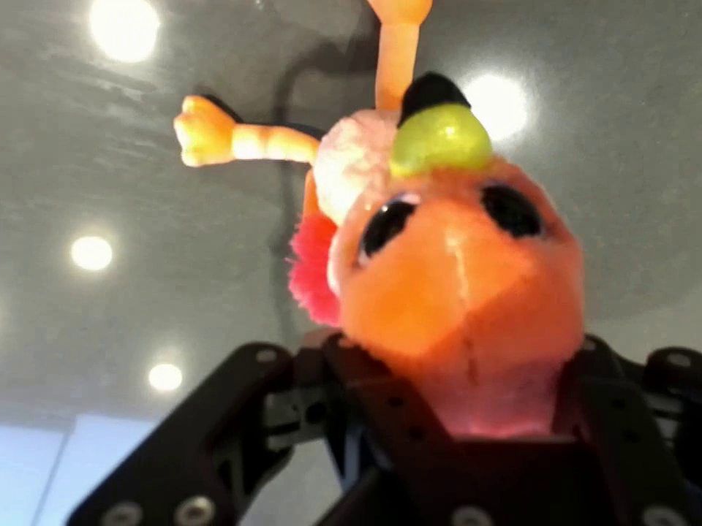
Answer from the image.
<question>In this picture, how far from the camera is the point at column 641, row 272?</question>
<answer>14.7 inches</answer>
<question>In this picture, how far from the camera is the point at column 297, row 179?</question>
<answer>11.8 inches</answer>
<question>In this picture, how far from the camera is the point at column 155, row 122?</question>
<answer>10.7 inches</answer>
<question>In this picture, how far from the camera is the point at column 51, row 284?</question>
<answer>12.3 inches</answer>
<question>In this picture, how far from the camera is the point at column 602, row 299?</question>
<answer>15.0 inches</answer>
